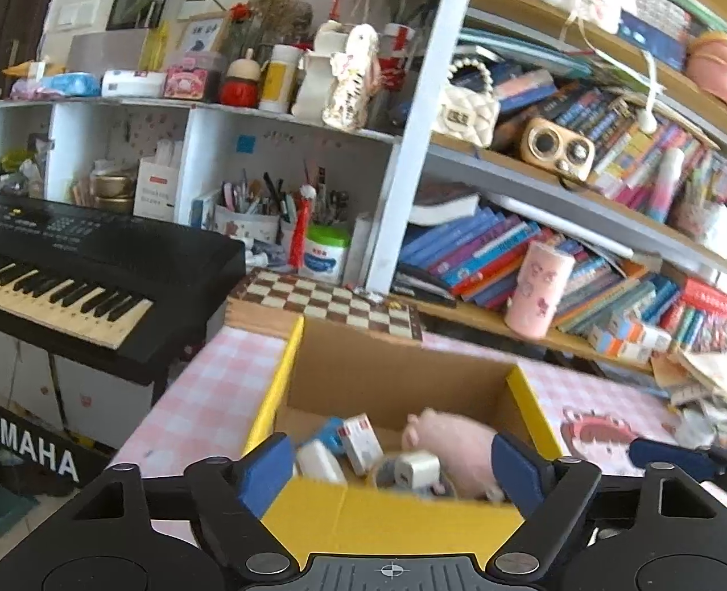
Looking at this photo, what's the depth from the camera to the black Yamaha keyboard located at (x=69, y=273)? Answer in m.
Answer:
Roughly 0.581 meters.
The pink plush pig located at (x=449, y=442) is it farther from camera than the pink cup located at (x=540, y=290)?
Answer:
no
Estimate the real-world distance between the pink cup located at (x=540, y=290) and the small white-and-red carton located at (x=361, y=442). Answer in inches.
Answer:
Around 18.5 inches.
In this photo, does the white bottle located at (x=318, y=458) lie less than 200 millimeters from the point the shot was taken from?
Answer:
no
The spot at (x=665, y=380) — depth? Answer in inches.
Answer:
Approximately 28.0 inches.
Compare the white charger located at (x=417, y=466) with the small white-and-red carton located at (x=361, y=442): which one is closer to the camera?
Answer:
The white charger is nearer.
